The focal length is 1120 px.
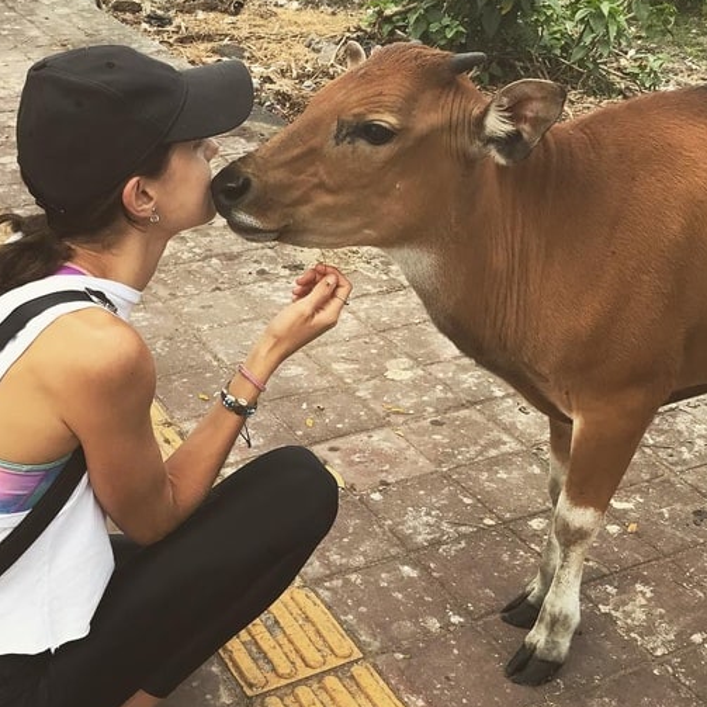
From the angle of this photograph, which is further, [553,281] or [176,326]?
[176,326]

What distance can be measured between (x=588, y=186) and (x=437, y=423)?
1.63 metres

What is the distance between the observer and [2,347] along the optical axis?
90.4 inches

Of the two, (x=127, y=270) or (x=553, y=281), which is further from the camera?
(x=553, y=281)

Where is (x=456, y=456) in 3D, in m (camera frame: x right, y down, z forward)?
(0.42, 0.42, 4.55)

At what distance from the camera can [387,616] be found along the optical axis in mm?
3670

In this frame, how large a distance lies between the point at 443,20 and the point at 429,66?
5.92 meters

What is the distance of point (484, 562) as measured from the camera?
13.0 feet

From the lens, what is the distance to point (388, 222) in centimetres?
333

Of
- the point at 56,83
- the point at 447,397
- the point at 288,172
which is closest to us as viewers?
the point at 56,83

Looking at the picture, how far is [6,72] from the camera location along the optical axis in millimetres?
8968

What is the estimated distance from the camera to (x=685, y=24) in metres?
11.7

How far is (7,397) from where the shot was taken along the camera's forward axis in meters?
2.28

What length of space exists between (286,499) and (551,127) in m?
1.37

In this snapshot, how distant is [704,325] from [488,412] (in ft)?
5.09

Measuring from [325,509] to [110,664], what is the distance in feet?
2.14

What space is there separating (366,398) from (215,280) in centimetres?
140

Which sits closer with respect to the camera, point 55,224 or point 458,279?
point 55,224

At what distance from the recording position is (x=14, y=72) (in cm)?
897

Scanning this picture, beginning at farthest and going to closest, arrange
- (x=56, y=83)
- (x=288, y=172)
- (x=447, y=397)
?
(x=447, y=397), (x=288, y=172), (x=56, y=83)

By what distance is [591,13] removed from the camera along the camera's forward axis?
879 cm

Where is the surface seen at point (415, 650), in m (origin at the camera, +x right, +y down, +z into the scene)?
(0.20, 0.95, 3.54)

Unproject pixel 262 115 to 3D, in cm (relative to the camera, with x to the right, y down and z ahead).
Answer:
(-68, -175, 834)
